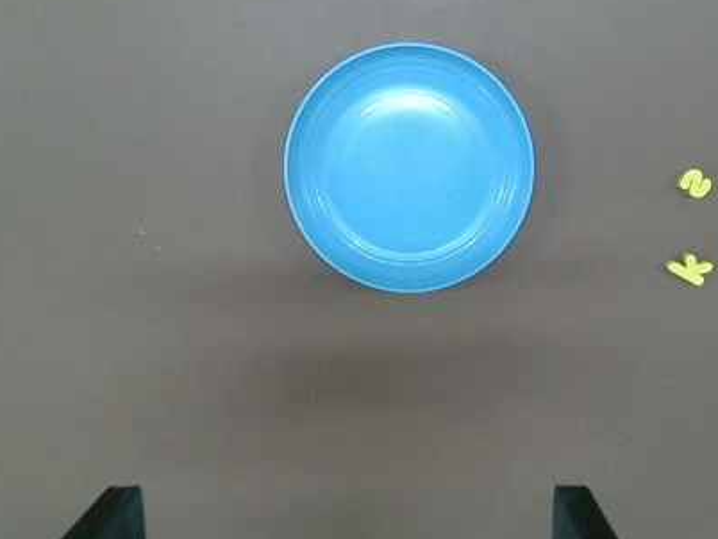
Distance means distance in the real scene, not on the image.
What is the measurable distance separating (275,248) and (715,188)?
14.59 inches

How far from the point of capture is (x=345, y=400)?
61.4 cm

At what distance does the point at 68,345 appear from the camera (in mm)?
616

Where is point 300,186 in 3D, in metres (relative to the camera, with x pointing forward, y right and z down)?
(0.554, -0.046, -0.067)

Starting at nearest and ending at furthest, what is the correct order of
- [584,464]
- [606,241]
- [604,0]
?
[604,0], [606,241], [584,464]

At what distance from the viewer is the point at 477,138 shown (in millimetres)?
548

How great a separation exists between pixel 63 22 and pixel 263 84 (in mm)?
166

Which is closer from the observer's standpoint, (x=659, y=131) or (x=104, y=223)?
(x=659, y=131)

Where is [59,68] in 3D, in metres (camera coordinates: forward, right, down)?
(0.563, -0.241, -0.163)

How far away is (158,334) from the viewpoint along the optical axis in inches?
23.98

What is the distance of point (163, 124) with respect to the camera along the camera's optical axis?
1.865 feet

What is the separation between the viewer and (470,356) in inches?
23.59

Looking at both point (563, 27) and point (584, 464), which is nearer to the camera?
point (563, 27)

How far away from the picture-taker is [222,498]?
2.104 feet

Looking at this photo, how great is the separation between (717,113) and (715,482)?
330 millimetres

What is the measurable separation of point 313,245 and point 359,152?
0.274 feet

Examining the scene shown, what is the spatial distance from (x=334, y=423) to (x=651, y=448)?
0.283 meters

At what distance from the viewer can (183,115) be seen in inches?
22.28

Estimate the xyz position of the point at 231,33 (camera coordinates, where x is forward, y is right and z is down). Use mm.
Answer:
(549, -101, -189)

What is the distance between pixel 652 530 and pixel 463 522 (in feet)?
0.571

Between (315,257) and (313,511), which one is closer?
(315,257)

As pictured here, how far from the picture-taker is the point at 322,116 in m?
0.546

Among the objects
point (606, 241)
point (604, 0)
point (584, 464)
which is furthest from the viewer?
point (584, 464)
